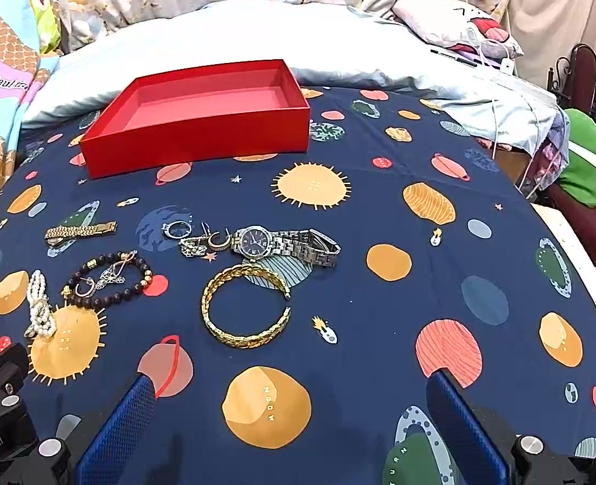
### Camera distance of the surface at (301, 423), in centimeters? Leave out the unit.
15.6

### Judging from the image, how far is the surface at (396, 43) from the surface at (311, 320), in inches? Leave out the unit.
35.1

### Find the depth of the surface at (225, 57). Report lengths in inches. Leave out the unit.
21.7

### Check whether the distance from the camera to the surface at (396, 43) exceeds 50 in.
No.

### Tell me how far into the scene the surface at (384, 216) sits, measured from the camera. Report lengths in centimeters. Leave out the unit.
27.7

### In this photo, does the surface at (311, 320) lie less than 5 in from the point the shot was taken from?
No.

